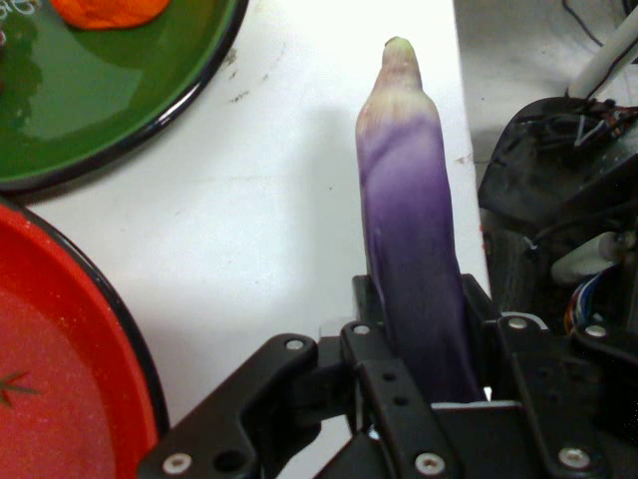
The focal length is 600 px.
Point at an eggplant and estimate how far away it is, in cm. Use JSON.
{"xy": [409, 221], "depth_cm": 17.7}
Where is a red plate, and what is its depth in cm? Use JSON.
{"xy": [60, 379], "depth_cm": 24.3}
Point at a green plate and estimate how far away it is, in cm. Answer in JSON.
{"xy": [121, 100], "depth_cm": 27.0}
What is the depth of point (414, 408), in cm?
10.9
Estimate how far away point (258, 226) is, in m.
0.263
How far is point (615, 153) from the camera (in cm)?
62.9
